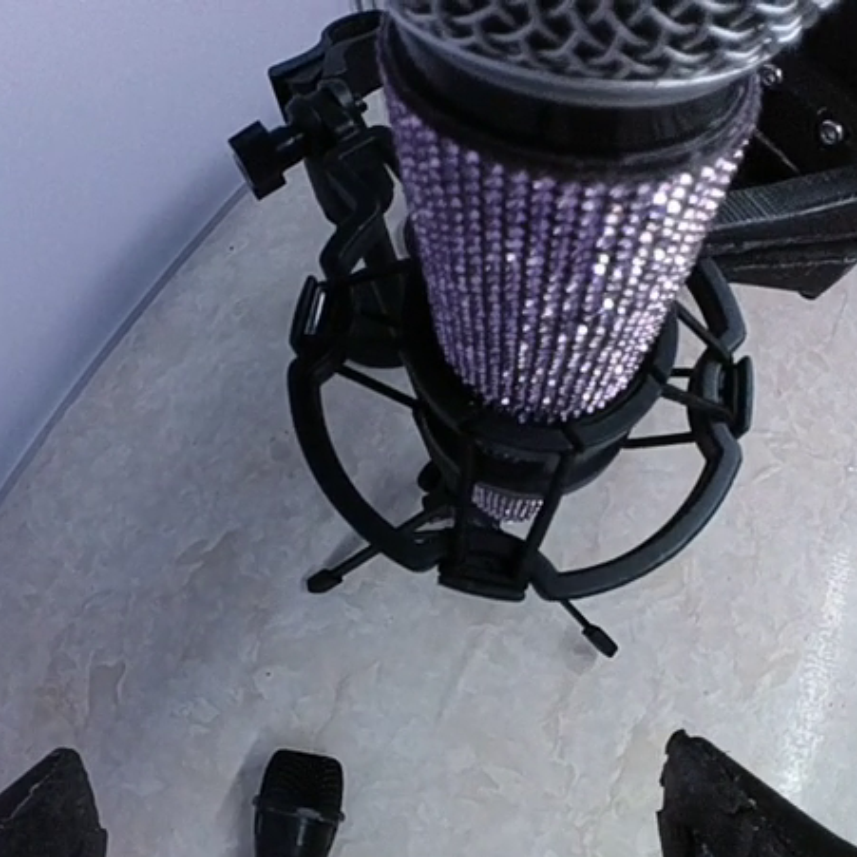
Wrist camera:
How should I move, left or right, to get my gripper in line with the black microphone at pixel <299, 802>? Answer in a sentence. To grasp the black microphone at pixel <299, 802>, the jaws have to slide left.
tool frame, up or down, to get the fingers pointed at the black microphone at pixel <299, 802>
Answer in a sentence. In the end effector's frame, pointing straight at the black microphone at pixel <299, 802> requires the gripper to move down.
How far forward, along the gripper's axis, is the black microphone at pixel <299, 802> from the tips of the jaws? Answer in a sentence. Depth-wise, along the approach, the black microphone at pixel <299, 802> lies in front of the fingers by 5.6 in.
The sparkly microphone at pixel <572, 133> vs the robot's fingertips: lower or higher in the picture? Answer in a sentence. The sparkly microphone at pixel <572, 133> is higher in the picture.
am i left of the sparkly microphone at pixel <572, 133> yes
